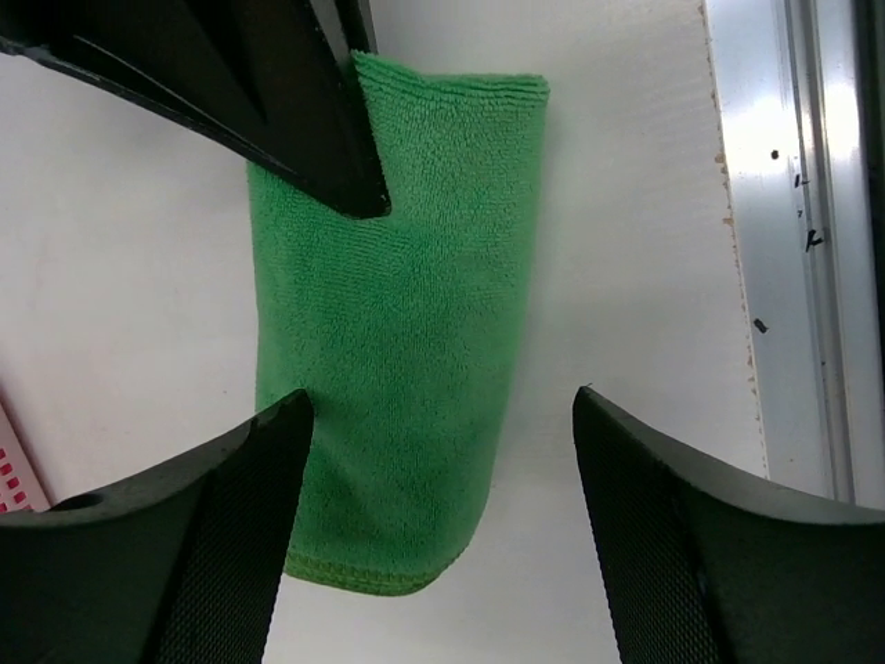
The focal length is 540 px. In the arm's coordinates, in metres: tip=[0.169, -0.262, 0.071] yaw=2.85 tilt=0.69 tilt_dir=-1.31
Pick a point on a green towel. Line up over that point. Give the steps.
Green towel: pixel (392, 314)
Where the gripper would land: (443, 391)
Gap right in the picture ~ -0.011 m
Gap up in the picture ~ 0.024 m
Picture right, in the arm's axes = (cos(yaw), sin(yaw)) = (cos(2.85), sin(2.85)) = (-0.958, 0.287)
Picture up, in the arm's axes = (-sin(yaw), cos(yaw)) = (-0.287, -0.958)
Move = gap right * picture right + gap up * picture up = -0.011 * (-0.958, 0.287) + 0.024 * (-0.287, -0.958) = (0.004, -0.026) m
Goal = tip + move = (0.169, -0.262) + (0.004, -0.026) = (0.173, -0.288) m
Distance to move = sqrt(0.004**2 + (-0.026)**2) = 0.026 m
Lined up before the move (within 0.02 m)? 0.026 >= 0.02, so no
